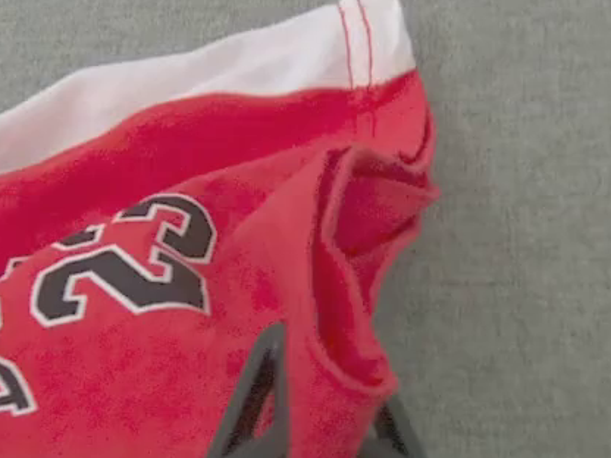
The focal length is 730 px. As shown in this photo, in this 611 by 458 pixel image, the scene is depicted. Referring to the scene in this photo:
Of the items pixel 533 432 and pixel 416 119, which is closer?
pixel 533 432

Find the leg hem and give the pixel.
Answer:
[332, 298]

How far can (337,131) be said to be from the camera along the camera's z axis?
17.2 cm

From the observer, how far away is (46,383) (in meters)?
0.12

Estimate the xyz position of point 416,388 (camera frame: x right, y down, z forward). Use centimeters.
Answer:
(2.4, 3.5, 15.6)

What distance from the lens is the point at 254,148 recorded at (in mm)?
169

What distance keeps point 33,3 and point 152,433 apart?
0.600 ft

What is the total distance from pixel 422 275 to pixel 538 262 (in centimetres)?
2.7

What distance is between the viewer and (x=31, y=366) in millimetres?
119

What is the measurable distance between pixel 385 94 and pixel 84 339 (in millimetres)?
92

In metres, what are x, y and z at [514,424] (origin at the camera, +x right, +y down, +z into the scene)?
(0.043, 0.041, 0.149)

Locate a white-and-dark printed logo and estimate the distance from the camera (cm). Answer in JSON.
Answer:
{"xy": [116, 272], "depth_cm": 12.7}

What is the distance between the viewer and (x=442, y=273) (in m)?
0.17

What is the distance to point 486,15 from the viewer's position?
0.688ft

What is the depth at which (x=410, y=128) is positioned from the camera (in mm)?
171

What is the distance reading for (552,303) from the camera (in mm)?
161

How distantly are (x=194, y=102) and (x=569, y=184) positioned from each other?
0.09 metres
